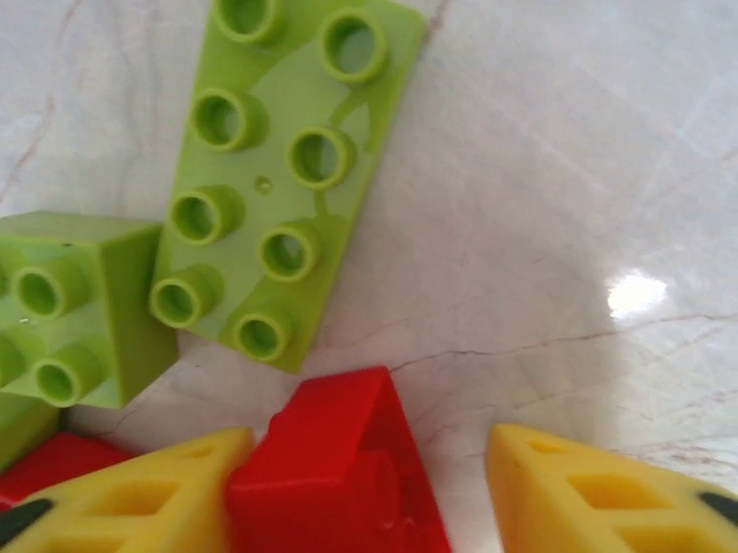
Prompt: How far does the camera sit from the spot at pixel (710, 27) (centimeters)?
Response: around 6.5 cm

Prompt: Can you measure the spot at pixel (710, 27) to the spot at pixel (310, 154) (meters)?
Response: around 0.061 m

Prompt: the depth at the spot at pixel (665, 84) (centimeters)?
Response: around 6.8 cm

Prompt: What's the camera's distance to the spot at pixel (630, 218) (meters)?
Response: around 0.075 m

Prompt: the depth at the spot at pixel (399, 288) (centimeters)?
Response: around 8.5 cm

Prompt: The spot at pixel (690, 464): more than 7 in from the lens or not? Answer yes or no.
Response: no

